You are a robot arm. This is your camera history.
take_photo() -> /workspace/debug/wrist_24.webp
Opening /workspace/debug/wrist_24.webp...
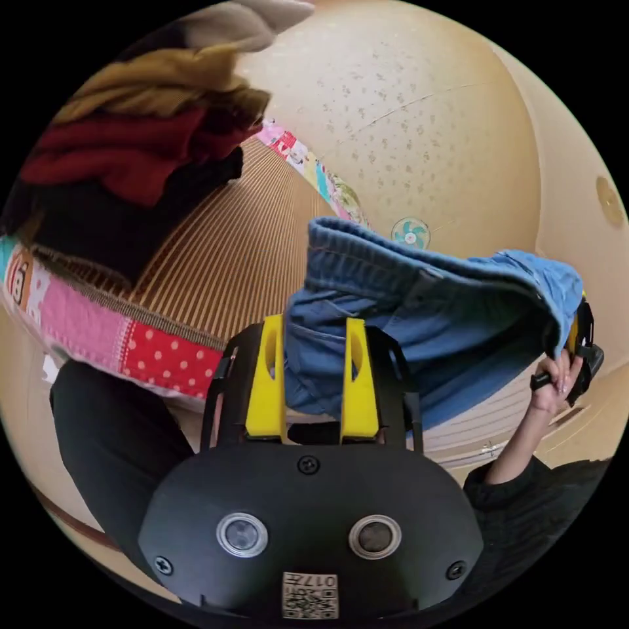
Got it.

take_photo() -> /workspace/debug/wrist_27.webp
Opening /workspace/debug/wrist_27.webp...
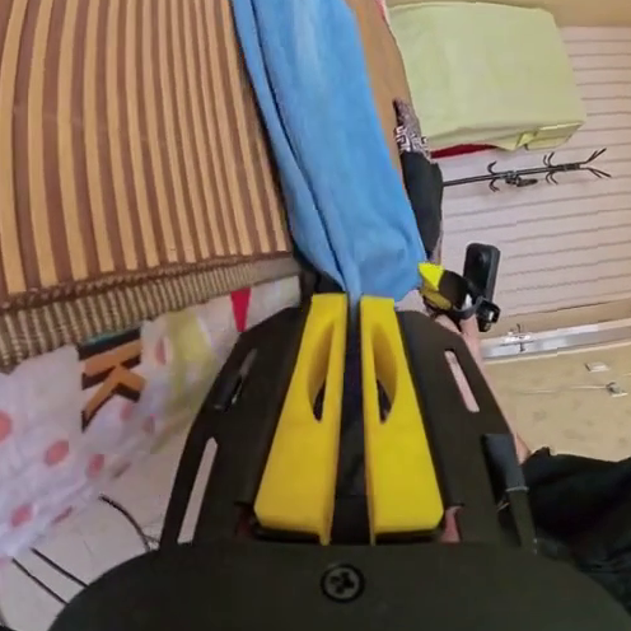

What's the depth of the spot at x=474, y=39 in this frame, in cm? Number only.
172.1
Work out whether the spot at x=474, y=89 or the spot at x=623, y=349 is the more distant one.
spot at x=474, y=89
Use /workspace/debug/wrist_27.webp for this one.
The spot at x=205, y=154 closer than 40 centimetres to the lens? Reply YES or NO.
YES.
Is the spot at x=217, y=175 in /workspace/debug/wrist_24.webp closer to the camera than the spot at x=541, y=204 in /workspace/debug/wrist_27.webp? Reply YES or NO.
YES.
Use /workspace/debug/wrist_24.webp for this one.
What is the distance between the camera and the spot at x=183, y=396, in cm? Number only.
20.4
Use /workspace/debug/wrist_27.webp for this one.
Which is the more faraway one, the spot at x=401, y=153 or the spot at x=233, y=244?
spot at x=401, y=153
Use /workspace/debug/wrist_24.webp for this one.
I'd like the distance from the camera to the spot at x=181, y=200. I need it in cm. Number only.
21.4
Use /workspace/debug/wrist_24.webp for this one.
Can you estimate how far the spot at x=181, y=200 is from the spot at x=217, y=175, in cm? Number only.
11.6
